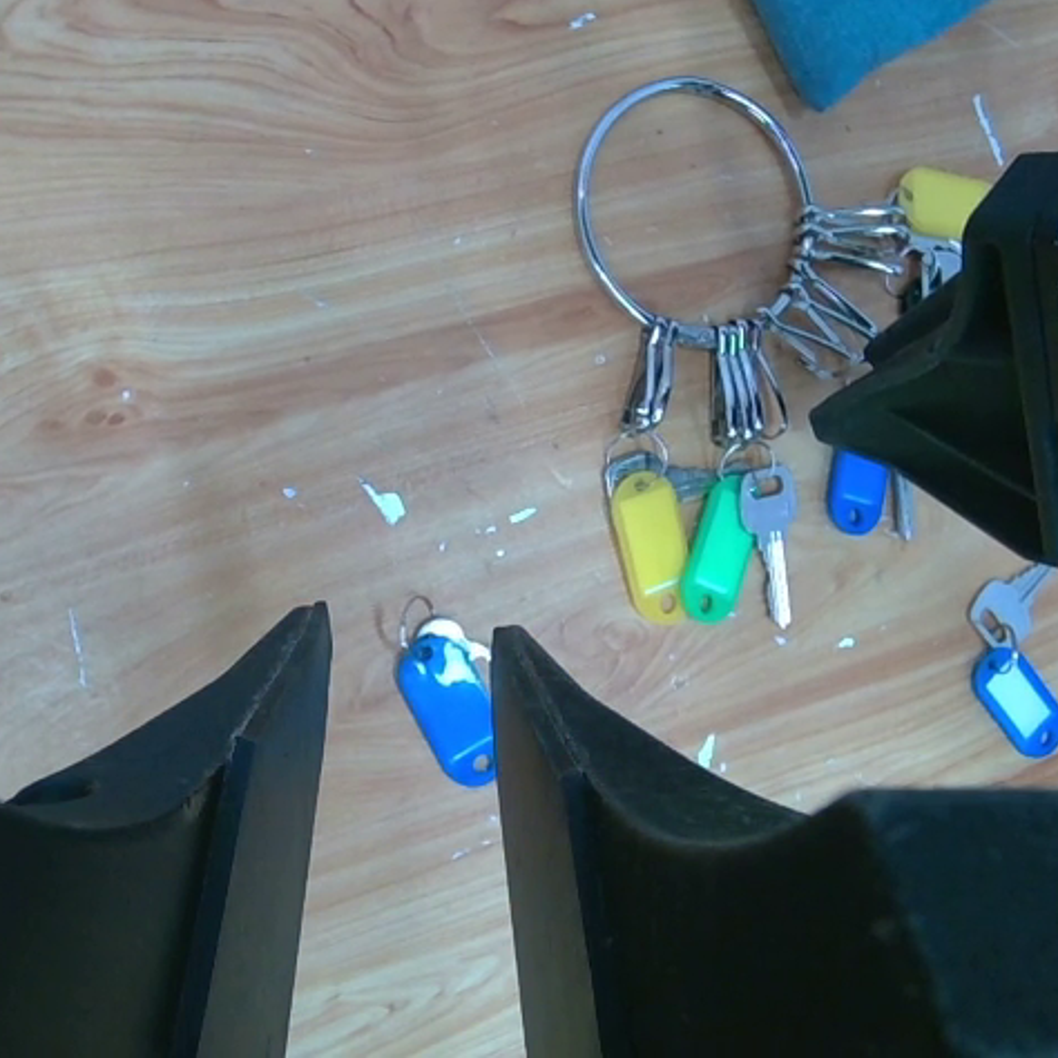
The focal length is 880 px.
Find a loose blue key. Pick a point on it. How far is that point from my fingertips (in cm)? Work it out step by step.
Where the fingertips would meet: pixel (404, 639), depth ≈ 14.9 cm
Loose blue key: pixel (447, 706), depth ≈ 25.6 cm
Ahead = object depth - fingertip depth = 25.6 - 14.9 = 10.7 cm
Right of the fingertips ≈ 1.2 cm
Down from the fingertips ≈ 3.3 cm
Distance = sqrt(ahead^2 + right^2 + down^2) = sqrt(10.7^2 + 1.2^2 + 3.3^2) = 11.3 cm
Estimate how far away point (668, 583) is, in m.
0.274
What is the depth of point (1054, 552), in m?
0.205
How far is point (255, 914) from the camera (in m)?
0.085
